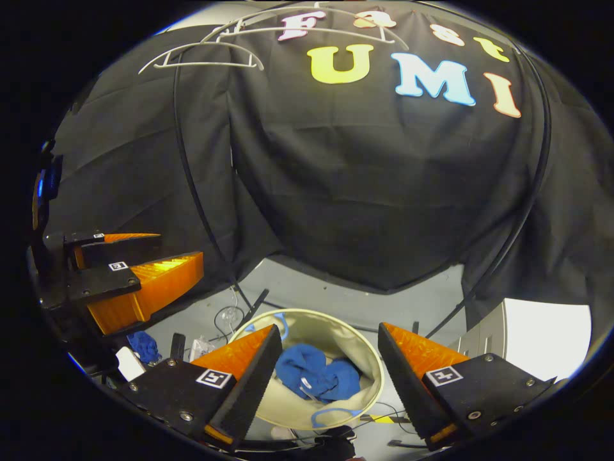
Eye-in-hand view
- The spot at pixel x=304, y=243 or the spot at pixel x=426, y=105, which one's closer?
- The spot at pixel x=426, y=105, it seems.
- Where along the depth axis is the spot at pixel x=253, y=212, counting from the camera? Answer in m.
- I'd estimate 1.235m.
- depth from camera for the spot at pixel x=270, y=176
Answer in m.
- The spot at pixel x=270, y=176 sits about 1.024m away.
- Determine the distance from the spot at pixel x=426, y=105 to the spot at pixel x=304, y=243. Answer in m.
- I'd say 1.003m.
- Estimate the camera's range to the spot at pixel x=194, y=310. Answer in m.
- I'd estimate 1.084m.
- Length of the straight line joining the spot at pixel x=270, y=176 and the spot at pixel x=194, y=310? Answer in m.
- It comes to 1.035m.
